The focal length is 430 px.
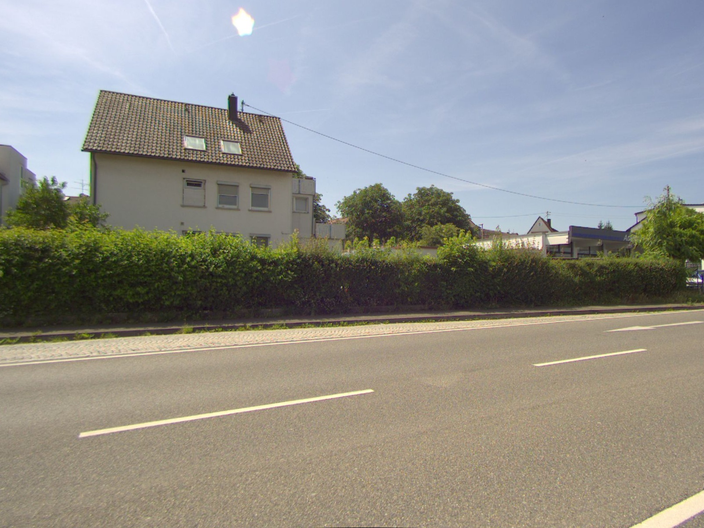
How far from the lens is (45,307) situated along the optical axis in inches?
436

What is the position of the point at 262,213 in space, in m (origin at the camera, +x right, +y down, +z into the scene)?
(-5.36, -2.91, 26.35)

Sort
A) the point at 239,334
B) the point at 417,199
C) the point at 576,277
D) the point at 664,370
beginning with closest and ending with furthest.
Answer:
the point at 664,370 → the point at 239,334 → the point at 576,277 → the point at 417,199

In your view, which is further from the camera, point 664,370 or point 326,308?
point 326,308

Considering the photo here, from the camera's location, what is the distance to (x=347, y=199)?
52.2 m

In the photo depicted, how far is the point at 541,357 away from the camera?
7.15 metres

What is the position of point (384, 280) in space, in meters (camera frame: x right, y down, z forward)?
(1.09, 0.51, 14.33)

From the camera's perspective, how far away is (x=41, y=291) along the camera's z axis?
36.0ft

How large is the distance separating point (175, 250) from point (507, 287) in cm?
1122

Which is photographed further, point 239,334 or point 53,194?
point 53,194

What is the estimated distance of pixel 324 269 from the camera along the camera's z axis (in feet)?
44.5

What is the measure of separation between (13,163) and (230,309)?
43813 millimetres

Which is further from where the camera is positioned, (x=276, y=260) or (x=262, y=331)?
(x=276, y=260)

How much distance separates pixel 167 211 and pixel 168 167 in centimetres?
237

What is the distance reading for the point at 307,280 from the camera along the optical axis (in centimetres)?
1350

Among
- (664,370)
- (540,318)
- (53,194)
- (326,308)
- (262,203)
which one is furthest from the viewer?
(262,203)

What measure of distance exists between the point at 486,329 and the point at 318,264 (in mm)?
5542

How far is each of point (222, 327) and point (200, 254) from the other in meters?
2.18

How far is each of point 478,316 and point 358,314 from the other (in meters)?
3.91

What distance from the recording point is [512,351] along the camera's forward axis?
758 centimetres

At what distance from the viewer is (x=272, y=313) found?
12.9 meters

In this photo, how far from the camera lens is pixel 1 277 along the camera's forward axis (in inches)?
416

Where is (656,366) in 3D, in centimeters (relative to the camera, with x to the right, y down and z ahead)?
(462, 150, 639)
